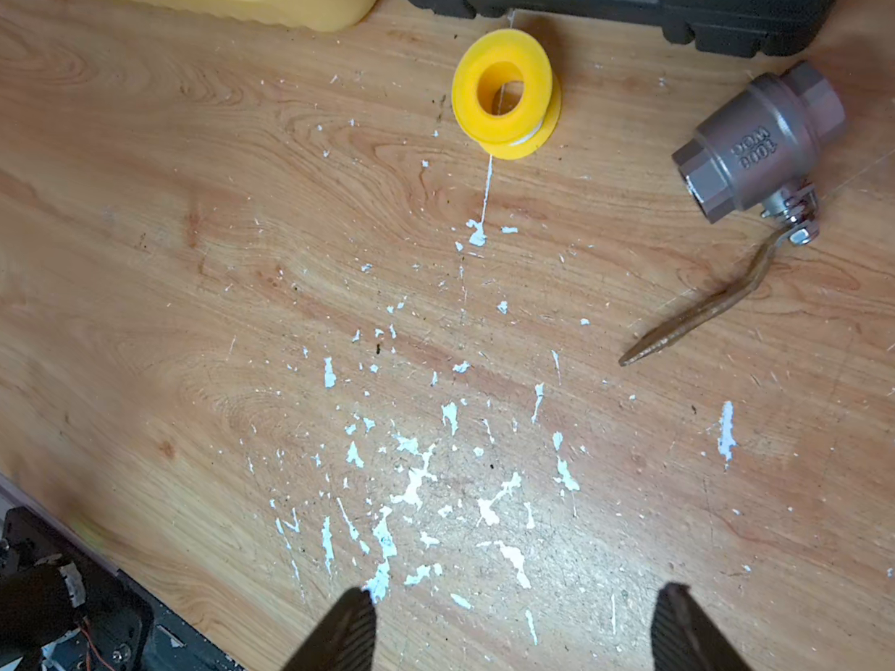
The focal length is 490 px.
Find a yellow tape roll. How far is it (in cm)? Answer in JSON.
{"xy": [503, 58], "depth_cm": 26.6}
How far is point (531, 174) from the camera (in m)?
0.287
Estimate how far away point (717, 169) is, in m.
0.216
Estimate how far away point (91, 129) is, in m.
0.424
